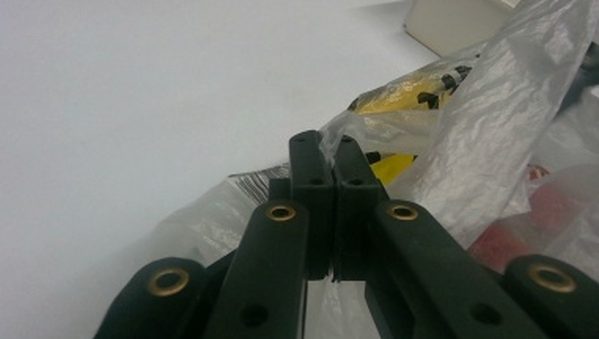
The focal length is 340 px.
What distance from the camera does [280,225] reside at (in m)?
0.074

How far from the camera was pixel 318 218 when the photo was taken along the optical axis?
8.6 centimetres

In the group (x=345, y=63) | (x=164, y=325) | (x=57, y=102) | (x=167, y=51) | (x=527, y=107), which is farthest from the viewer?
(x=345, y=63)

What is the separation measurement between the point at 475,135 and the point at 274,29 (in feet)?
0.904

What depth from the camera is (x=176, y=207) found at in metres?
0.180

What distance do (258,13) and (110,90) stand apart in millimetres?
187

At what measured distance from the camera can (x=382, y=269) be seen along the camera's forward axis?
0.074 meters

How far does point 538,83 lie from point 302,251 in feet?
0.309

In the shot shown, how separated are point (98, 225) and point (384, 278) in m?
0.146

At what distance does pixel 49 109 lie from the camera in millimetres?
200

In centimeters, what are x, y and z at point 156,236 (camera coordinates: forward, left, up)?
(16.7, 7.0, -3.3)

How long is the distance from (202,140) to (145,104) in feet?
0.154

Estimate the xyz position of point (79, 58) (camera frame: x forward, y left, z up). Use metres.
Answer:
(0.234, 0.153, 0.077)

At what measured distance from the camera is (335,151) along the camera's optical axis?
0.107 metres

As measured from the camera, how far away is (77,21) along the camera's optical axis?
0.261 metres

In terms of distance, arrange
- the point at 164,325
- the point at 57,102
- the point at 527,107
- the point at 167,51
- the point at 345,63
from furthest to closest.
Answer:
the point at 345,63 > the point at 167,51 > the point at 57,102 > the point at 527,107 > the point at 164,325

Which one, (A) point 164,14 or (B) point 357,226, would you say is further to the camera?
(A) point 164,14

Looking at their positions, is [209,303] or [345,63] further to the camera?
[345,63]

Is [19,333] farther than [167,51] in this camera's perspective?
No

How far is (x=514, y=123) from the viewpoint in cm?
10.6

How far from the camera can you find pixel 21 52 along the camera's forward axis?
22.3 centimetres

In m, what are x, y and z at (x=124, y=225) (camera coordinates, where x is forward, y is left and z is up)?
(0.166, 0.086, -0.027)

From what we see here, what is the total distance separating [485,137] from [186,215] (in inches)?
5.58
